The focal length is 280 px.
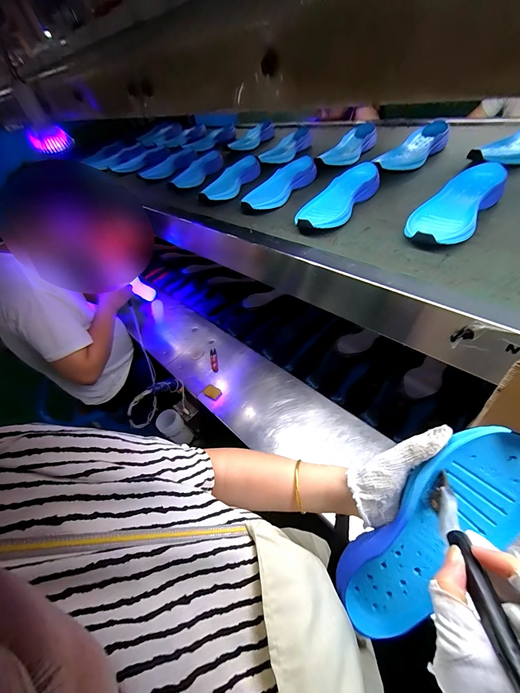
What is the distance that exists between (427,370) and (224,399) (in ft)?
1.872

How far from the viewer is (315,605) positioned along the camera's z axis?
22.4 cm

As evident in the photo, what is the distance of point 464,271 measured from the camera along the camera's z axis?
1.293 feet

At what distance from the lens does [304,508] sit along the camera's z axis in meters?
0.334

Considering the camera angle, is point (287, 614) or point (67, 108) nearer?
point (287, 614)

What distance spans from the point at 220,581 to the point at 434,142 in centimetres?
93.0

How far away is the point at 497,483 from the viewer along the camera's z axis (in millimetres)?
262

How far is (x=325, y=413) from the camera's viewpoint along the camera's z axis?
2.419 ft

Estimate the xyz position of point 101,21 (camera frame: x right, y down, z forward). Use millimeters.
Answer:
(-222, -455, 388)

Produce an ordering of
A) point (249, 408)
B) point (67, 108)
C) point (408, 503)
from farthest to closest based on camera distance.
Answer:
point (249, 408) > point (67, 108) > point (408, 503)

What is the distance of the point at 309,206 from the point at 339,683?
0.657 m

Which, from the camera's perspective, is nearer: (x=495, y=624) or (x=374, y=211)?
(x=495, y=624)

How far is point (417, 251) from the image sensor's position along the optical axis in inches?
17.37

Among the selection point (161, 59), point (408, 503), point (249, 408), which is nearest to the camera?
point (408, 503)

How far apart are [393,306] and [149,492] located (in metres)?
0.874

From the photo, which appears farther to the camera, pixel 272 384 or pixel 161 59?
pixel 272 384

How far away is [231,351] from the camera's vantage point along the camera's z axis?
0.973 meters

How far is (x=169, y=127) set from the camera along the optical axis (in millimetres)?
1526

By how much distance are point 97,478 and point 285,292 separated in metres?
0.945

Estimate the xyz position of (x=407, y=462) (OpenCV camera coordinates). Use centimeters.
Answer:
(14.9, 11.7, 28.0)

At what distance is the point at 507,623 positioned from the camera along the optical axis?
0.175 meters

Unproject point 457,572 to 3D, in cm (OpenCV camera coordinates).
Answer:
(14.3, 16.3, 20.1)

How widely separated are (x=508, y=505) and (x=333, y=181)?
613mm
